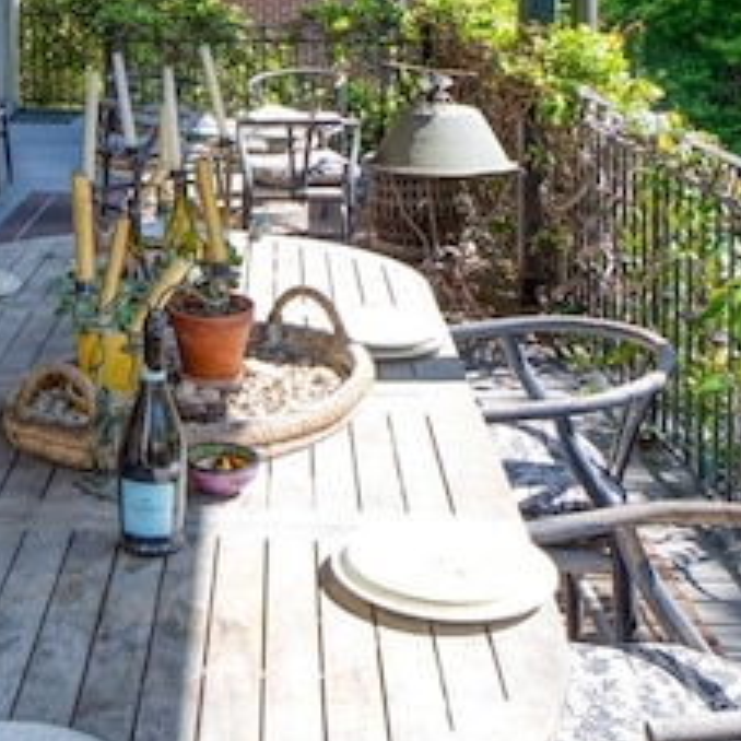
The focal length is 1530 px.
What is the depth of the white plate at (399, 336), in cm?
273.5
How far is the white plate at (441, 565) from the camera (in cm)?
169.6
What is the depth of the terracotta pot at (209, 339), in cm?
233.8
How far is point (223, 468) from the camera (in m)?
1.975
